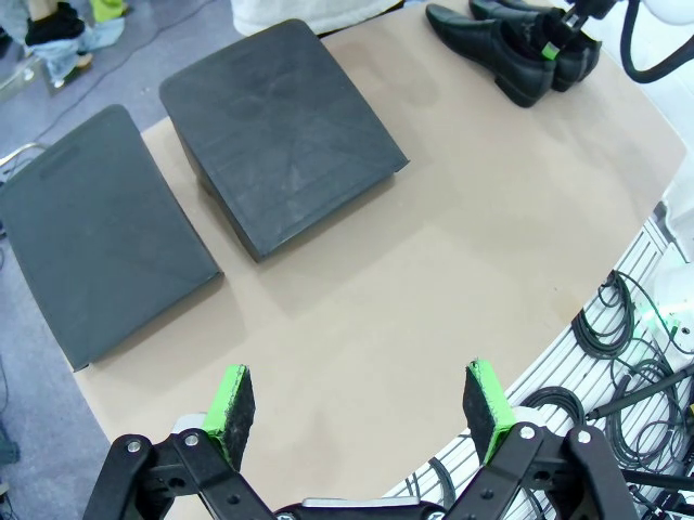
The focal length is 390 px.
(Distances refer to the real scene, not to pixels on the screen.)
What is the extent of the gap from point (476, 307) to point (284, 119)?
333mm

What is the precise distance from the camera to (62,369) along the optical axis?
3.946 ft

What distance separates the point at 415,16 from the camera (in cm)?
63.5

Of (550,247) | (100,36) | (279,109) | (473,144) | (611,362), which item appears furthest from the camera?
(100,36)

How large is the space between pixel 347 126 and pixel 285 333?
0.259 metres

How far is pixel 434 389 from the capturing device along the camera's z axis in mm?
451

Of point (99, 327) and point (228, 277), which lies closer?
point (99, 327)

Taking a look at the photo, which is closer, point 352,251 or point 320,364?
point 320,364

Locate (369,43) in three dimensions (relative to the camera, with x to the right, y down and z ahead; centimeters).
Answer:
(3.9, -37.7, 60.0)

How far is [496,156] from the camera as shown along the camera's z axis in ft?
1.820

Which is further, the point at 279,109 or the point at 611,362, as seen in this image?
the point at 611,362

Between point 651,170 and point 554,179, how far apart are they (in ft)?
0.911

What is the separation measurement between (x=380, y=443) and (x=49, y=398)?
4.777ft

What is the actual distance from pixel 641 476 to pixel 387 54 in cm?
84.7

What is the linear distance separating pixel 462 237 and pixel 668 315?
0.550 m

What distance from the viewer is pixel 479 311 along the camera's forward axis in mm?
483

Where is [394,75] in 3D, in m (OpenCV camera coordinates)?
(0.078, -0.305, 0.583)

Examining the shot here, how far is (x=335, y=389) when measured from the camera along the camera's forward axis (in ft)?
1.452

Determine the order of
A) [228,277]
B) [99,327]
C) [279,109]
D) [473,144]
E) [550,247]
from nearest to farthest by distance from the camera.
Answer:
1. [99,327]
2. [279,109]
3. [228,277]
4. [550,247]
5. [473,144]

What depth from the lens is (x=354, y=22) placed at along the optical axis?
60.8 cm

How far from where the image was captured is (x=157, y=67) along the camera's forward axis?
1669 millimetres

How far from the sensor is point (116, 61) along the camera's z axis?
167.2 centimetres

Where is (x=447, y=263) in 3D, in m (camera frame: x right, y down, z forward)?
(0.131, 0.001, 0.498)
